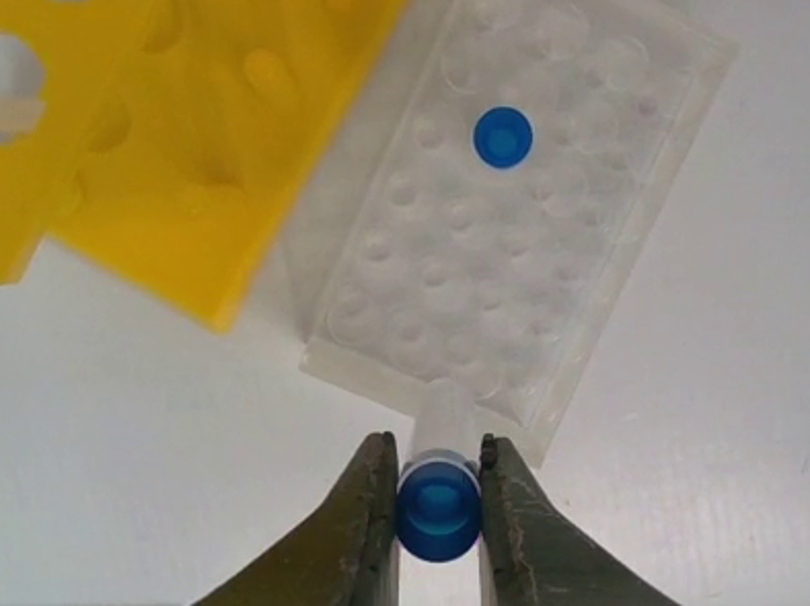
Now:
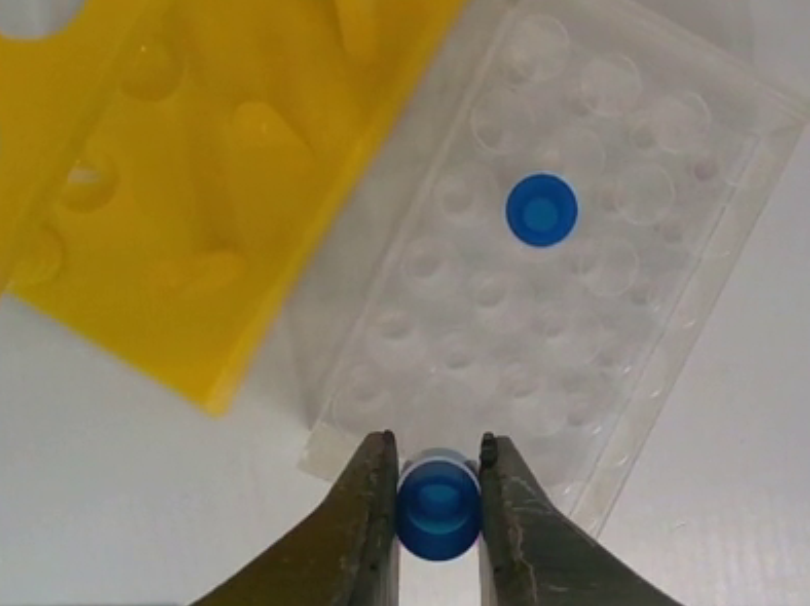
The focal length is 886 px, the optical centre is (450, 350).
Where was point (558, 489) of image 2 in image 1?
[523, 390]
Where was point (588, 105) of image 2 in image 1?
[543, 50]
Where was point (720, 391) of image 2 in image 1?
[663, 301]
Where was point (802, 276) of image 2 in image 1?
[733, 198]
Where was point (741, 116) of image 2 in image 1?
[677, 57]
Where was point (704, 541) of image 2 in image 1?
[651, 433]
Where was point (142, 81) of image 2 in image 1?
[148, 34]
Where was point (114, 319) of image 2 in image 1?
[130, 247]
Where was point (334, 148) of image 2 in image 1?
[320, 92]
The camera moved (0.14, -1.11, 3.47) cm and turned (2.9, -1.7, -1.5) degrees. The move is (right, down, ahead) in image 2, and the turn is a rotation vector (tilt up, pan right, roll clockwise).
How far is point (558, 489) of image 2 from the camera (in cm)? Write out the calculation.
Same point in image 1: (523, 390)
Lens distortion: small
Without the rotation = (523, 390) rotated by (-2.9, 1.7, 1.5) degrees = (548, 438)
Parallax in y = 438 - 489 = -51 px
Pixels from centre = 438 - 350 = 88 px
Depth = (focal length * move down - pixels from centre * move ahead) / parallax = (886 * (-1.11) - 88 * 3.47) / (-51) = (-983.46 - 305.36) / (-51) = -1288.82 / (-51) = 25.3 cm
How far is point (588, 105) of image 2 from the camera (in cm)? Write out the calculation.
Same point in image 1: (543, 50)
Lens distortion: small
Without the rotation = (543, 50) rotated by (-2.9, 1.7, 1.5) degrees = (575, 101)
Parallax in x = 575 - 588 = -13 px
Pixels from centre = 575 - 450 = 125 px
Depth = (focal length * move right - pixels from centre * move ahead) / parallax = (886 * 0.14 - 125 * 3.47) / (-13) = (124.04 - 433.75) / (-13) = -309.71 / (-13) = 23.8 cm
